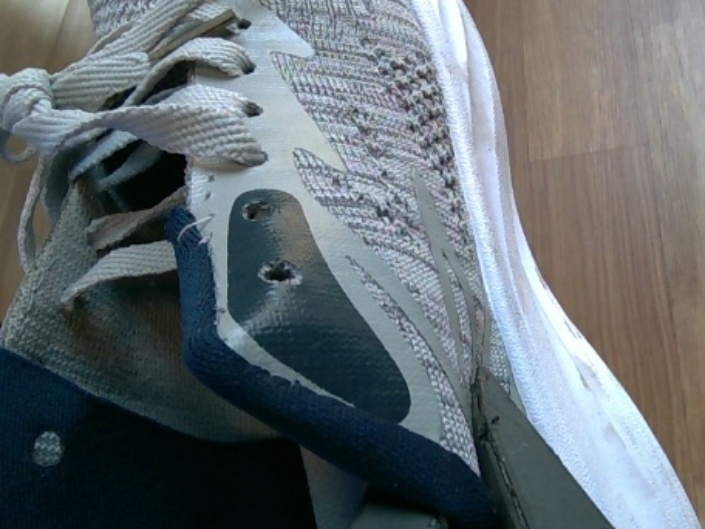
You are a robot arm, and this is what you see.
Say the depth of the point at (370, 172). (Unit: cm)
about 9.8 cm
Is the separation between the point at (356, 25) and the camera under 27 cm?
yes
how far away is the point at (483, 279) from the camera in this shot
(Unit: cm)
about 11.9 cm
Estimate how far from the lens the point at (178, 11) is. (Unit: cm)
about 12.2 cm
